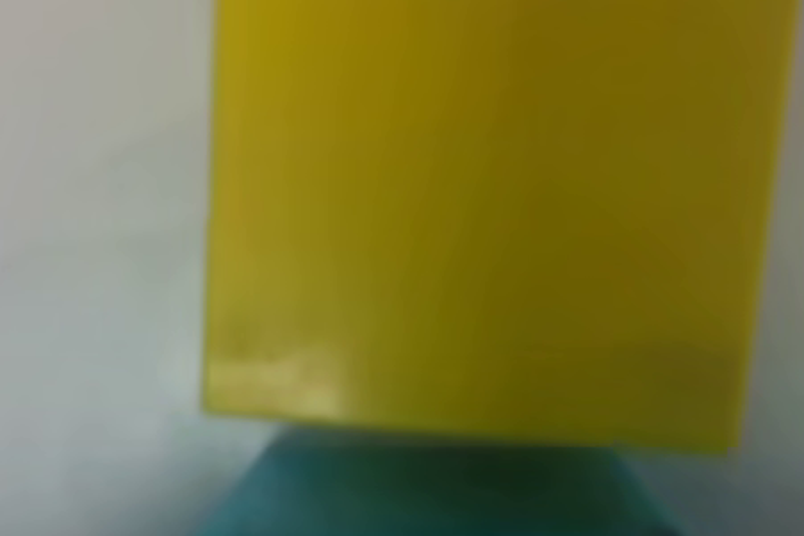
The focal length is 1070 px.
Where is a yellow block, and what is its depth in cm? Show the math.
Pixel: (489, 200)
Endpoints: (212, 198), (768, 221)
Size in the image = √((768 − 212)² + (221 − 198)²) = 556 px
Actual size ≈ 4.4 cm
Depth = focal length × actual size ÷ size in the image = 1070 × 4.4 ÷ 556 = 8.5 cm
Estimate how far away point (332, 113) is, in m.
0.085
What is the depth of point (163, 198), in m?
0.119
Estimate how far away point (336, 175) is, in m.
0.086
